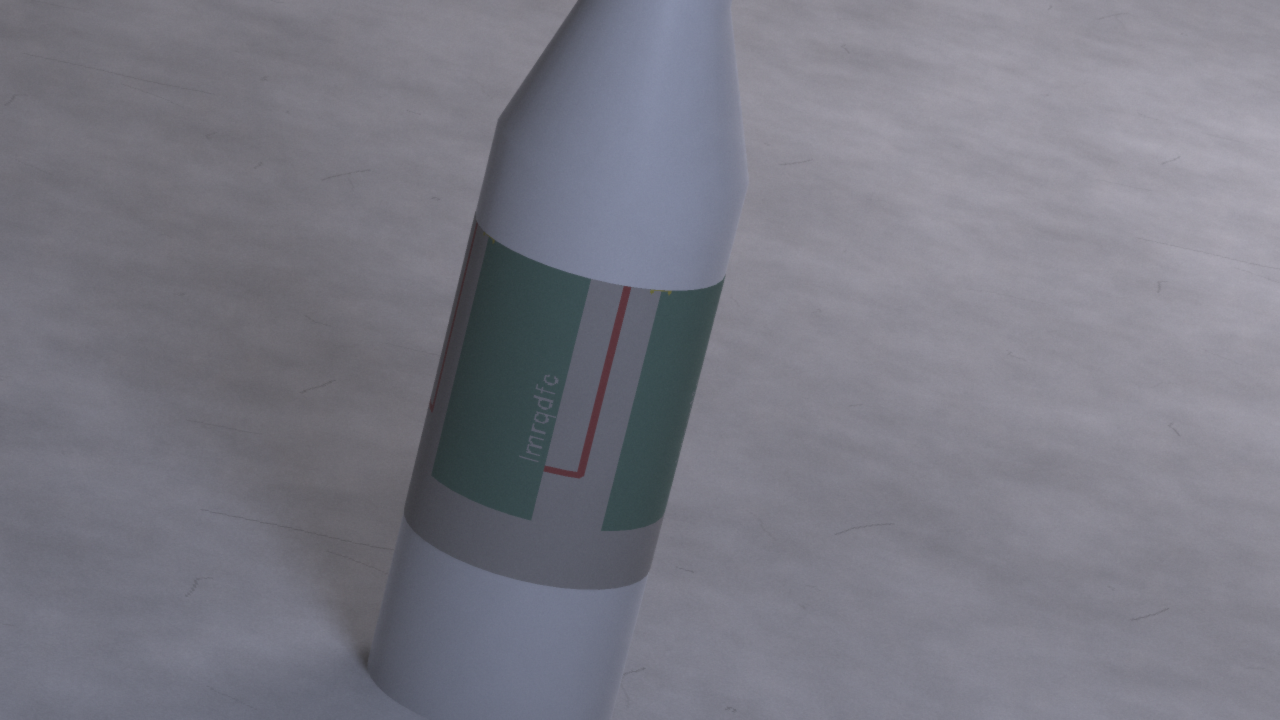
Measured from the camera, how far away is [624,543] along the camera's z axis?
1238 mm

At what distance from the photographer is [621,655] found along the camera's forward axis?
1.257 metres

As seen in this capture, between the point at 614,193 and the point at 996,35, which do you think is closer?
the point at 614,193

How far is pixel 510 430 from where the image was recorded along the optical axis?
4.012 ft

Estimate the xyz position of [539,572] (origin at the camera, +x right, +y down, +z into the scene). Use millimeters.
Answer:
(-23, 49, 1231)

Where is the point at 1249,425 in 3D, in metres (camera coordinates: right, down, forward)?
(0.187, 0.020, 1.628)

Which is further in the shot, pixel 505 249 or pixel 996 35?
pixel 996 35

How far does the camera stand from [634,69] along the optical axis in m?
1.203

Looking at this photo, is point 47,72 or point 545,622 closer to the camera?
point 545,622

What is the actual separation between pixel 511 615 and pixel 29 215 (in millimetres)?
350

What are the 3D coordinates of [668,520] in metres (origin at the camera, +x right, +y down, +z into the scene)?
(0.008, 0.043, 1.418)

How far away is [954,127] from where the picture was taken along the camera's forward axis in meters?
1.885

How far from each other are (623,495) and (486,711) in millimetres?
61

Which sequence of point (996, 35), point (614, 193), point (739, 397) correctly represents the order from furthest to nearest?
point (996, 35), point (739, 397), point (614, 193)

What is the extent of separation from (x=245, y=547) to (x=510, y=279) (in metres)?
0.143

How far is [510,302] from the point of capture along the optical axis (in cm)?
121.7

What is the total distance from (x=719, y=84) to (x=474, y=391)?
0.299 feet

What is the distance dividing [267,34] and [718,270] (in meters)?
0.582

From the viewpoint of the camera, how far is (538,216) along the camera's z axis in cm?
121.0

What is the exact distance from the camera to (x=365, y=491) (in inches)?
54.46

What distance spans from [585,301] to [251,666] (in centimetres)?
12.3

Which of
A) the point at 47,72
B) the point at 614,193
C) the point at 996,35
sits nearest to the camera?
the point at 614,193

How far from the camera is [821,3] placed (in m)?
2.014
